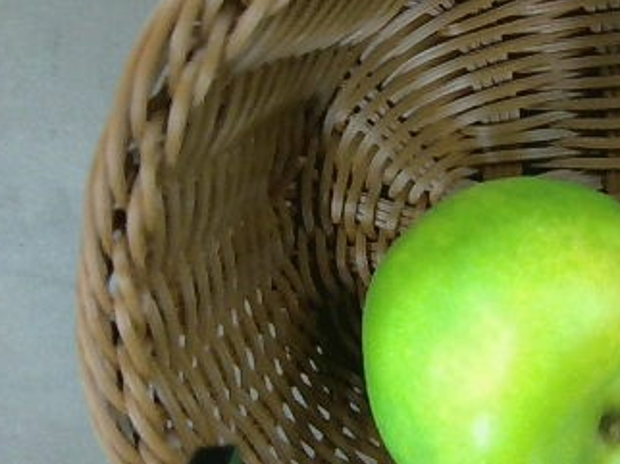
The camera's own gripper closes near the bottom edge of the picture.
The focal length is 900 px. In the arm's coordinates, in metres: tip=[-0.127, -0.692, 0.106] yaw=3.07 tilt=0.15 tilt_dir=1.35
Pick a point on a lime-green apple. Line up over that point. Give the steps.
Lime-green apple: pixel (488, 282)
Where the gripper would land: (491, 249)
Gap right in the picture ≈ -0.002 m
Gap up in the picture ≈ 0.020 m (measured parallel to the ground, though from here the point appears below the landing spot)
Picture right, in the arm's axes = (cos(yaw), sin(yaw)) = (cos(3.07), sin(3.07)) = (-0.997, 0.072)
Picture up, in the arm's axes = (-sin(yaw), cos(yaw)) = (-0.072, -0.997)
Move = gap right × picture right + gap up × picture up = -0.002 × (-0.997, 0.072) + 0.020 × (-0.072, -0.997) = (0.001, -0.020) m
Goal = tip + move = (-0.127, -0.692) + (0.001, -0.020) = (-0.126, -0.712) m
Length of the move = √(0.001² + (-0.020)²) = 0.02002 m
Lined up already (within 0.02 m)? 0.02002 ≥ 0.02, so no
